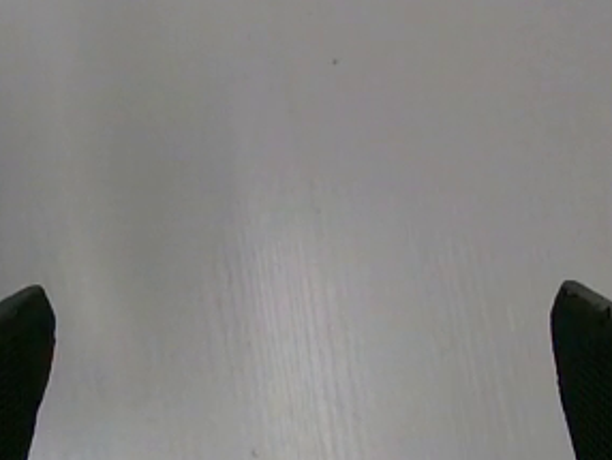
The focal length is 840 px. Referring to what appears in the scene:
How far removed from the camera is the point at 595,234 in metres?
0.350

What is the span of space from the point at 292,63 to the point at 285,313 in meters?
0.090

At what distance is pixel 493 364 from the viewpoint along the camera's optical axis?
326 millimetres

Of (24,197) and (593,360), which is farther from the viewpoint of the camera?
(24,197)

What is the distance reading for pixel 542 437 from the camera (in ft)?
1.093

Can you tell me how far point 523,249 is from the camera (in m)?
0.335

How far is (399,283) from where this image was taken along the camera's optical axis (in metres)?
0.312

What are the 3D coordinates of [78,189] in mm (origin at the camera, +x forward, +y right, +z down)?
(269, -74, -13)

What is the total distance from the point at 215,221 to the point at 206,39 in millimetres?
63

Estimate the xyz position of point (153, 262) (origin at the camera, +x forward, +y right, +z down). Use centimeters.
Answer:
(27.7, -5.1, 1.0)

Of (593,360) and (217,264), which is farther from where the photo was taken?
(217,264)

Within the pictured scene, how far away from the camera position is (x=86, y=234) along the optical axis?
0.884ft

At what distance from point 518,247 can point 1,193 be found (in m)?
0.196

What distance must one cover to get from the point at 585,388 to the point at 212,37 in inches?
7.77

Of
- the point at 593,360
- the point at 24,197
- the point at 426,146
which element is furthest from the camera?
the point at 426,146

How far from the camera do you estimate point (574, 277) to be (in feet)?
1.128

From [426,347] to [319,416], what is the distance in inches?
1.93

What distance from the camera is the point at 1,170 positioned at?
0.854 feet

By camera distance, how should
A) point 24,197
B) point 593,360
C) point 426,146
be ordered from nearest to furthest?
point 593,360 → point 24,197 → point 426,146

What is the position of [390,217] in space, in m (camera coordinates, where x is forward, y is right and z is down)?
(0.313, 0.031, -0.005)

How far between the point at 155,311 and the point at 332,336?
0.065 meters

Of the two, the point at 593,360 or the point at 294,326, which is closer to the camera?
the point at 593,360

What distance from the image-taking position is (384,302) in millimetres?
309
